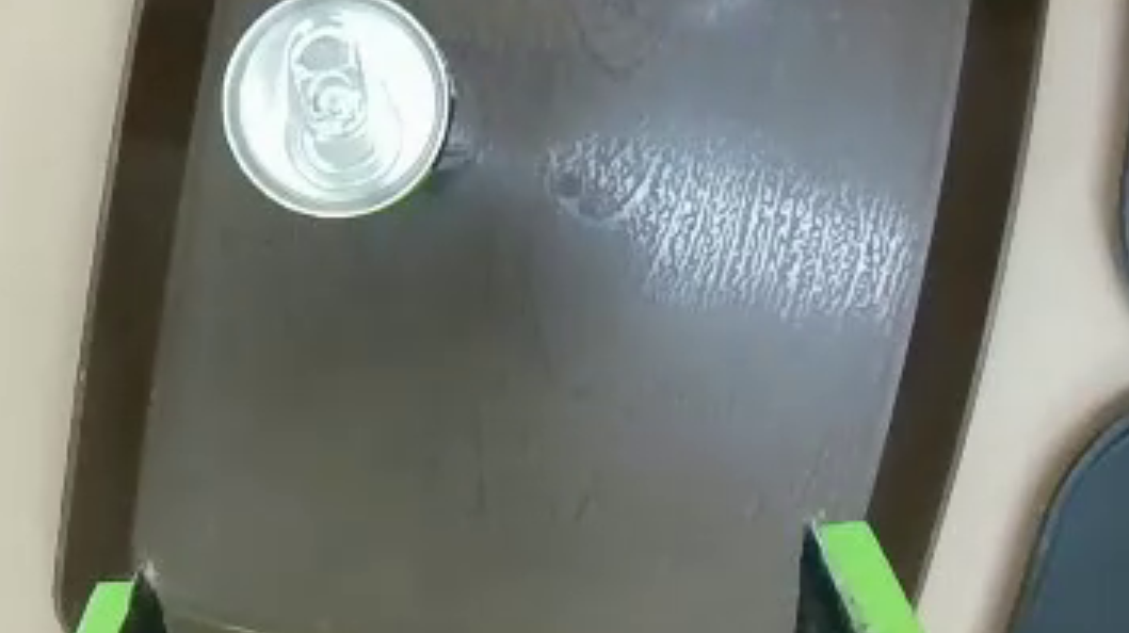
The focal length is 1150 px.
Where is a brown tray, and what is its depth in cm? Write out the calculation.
Pixel: (494, 439)
Edge pixels: (125, 99), (997, 258)
Size in pixels = √((997 − 125)² + (258 − 99)²) = 886 px
Actual size ≈ 28.2 cm
Depth = focal length × actual size ÷ size in pixels = 1150 × 28.2 ÷ 886 = 36.6 cm
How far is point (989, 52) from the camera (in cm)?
34.6
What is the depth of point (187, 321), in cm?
38.2
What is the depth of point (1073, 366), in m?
0.364
